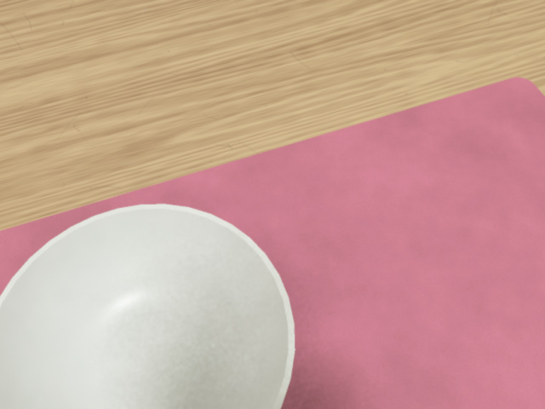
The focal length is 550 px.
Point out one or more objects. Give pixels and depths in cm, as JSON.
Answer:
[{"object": "bowl", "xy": [140, 319], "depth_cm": 31.2}]

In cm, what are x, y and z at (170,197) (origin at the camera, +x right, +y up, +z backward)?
(-6.8, 0.5, -36.1)

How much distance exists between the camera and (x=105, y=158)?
38.1cm

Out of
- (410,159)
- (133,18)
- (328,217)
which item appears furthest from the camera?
(133,18)

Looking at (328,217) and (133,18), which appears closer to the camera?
(328,217)

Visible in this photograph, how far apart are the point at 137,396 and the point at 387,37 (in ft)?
1.062

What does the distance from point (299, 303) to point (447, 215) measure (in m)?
0.112

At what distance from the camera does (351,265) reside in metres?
0.332

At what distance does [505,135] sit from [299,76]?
0.154 meters

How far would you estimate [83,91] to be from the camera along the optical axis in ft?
1.362

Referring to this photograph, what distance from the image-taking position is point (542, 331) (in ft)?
1.014

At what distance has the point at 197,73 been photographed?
0.422 m

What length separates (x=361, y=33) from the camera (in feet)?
1.451

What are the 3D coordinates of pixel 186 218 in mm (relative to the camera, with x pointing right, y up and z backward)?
(-47, -8, -301)

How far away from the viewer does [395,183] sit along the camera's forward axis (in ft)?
1.193

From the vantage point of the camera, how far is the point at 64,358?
29.4 centimetres

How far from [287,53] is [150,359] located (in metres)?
0.256
